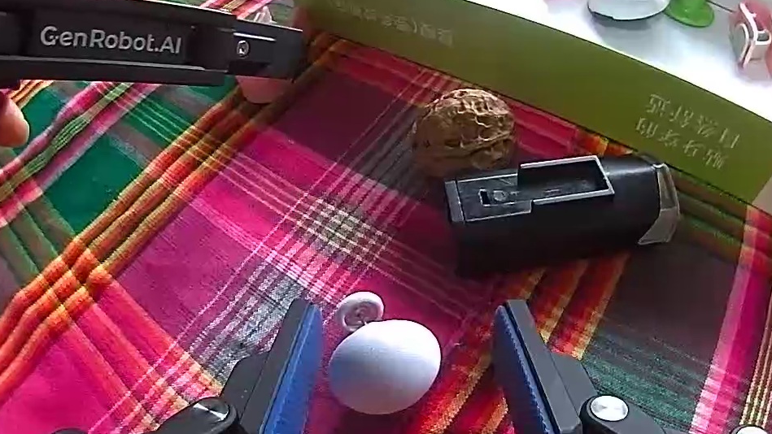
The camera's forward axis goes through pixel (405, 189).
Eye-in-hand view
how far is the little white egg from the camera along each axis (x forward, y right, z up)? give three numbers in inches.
(3.9, -0.1, -1.4)
